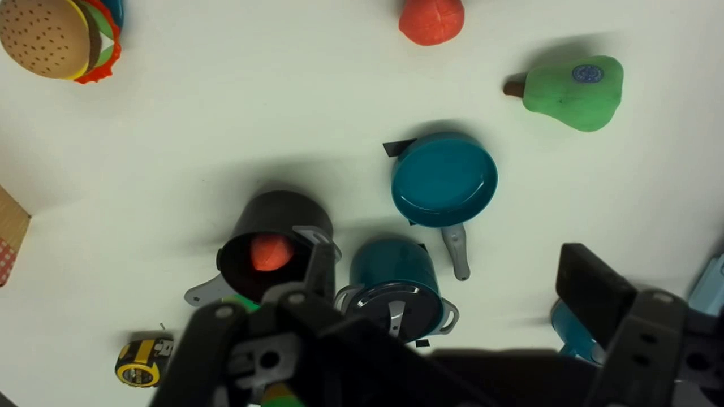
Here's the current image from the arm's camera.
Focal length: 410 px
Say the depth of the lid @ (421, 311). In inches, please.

18.6 inches.

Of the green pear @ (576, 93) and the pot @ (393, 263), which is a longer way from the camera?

The pot.

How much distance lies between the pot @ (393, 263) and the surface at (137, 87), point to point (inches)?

12.5 inches.

